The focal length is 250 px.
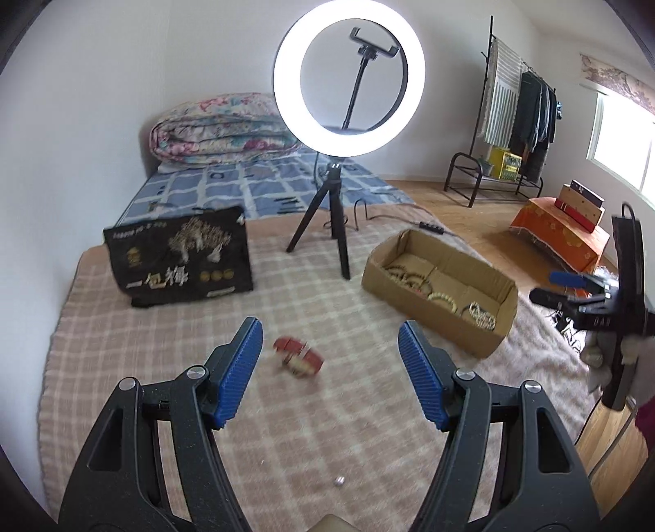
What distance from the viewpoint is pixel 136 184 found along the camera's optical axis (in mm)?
784

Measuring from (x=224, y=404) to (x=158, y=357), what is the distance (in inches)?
12.19

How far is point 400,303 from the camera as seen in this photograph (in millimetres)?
390

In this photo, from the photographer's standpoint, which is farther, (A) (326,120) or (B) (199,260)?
(A) (326,120)

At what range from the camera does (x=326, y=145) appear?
0.351m

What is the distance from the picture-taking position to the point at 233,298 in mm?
392

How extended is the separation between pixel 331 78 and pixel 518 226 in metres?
1.653

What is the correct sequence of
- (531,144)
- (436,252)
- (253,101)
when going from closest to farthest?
(436,252) → (253,101) → (531,144)

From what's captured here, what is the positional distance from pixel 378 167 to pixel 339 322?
1807 mm

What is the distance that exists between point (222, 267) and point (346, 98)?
162.0cm

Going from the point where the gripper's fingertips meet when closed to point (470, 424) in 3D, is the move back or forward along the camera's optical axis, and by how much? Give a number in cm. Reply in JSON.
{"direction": "back", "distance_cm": 8.0}

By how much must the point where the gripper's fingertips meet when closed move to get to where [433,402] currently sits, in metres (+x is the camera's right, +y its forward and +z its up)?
(0.036, -0.060, -0.015)

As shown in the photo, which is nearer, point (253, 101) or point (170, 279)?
point (170, 279)

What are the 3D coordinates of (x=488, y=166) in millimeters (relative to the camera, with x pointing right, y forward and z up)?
(1375, 1748, 781)

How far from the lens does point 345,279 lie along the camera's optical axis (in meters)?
0.459

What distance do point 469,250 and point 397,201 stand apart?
0.326 m

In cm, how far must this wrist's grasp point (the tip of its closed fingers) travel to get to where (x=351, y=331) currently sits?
24.7

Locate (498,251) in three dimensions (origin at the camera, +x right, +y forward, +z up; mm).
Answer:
(1025, 1270, 38)

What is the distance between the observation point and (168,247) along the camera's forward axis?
0.324 meters

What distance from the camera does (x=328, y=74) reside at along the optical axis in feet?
4.432

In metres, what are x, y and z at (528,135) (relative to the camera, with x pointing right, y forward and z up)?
(1.779, 1.511, 1.091)

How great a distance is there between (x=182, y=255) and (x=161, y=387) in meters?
0.321

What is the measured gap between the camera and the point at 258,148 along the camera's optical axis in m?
1.064

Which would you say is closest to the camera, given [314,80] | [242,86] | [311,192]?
[311,192]

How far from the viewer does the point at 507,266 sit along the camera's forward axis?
1150mm

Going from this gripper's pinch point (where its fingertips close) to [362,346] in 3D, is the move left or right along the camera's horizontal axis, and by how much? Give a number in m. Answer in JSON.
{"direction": "right", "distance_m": 0.049}

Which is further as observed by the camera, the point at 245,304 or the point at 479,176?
the point at 479,176
